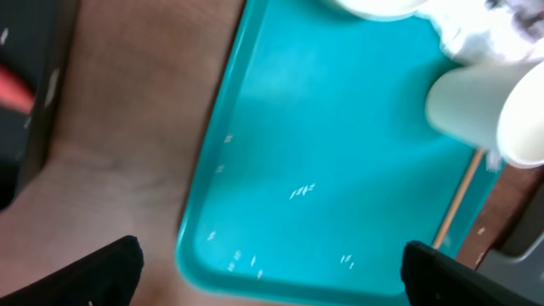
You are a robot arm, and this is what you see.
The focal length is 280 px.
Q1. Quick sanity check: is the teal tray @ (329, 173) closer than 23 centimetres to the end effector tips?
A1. Yes.

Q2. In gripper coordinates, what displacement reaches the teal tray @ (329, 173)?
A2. Right by 5.4 centimetres, then down by 6.1 centimetres, then forward by 15.8 centimetres.

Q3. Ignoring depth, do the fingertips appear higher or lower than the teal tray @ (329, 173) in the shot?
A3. Lower.

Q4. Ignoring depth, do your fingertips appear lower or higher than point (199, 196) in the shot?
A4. Lower.

